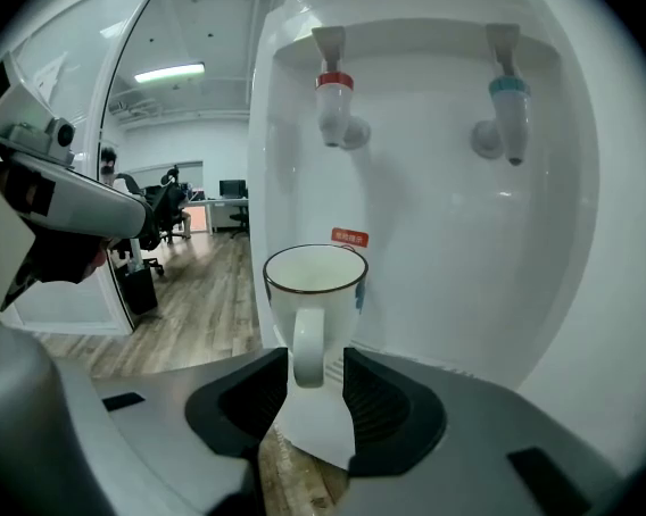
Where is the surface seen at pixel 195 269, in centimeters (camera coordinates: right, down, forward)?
(-126.5, 11.0, 145.2)

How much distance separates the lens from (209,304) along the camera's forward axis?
0.960 metres

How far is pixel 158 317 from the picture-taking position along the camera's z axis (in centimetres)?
74.7

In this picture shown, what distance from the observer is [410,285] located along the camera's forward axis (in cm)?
13.9

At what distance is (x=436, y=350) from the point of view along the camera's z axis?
135 mm

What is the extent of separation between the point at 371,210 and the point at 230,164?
4.365 metres

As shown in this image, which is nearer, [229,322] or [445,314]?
[445,314]

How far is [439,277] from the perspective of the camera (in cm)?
12.7

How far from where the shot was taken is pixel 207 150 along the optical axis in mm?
3054

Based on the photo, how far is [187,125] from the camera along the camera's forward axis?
2668 millimetres

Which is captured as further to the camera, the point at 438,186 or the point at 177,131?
the point at 177,131

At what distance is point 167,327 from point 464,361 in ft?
3.844

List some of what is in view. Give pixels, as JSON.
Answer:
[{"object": "red tap", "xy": [334, 101]}]

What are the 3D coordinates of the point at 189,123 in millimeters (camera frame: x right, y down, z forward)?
(-2957, -3088, 2672)

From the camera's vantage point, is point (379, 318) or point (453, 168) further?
point (379, 318)

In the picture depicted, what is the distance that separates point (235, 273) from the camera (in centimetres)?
145.2

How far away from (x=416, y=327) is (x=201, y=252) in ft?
8.361

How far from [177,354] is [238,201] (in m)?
3.349
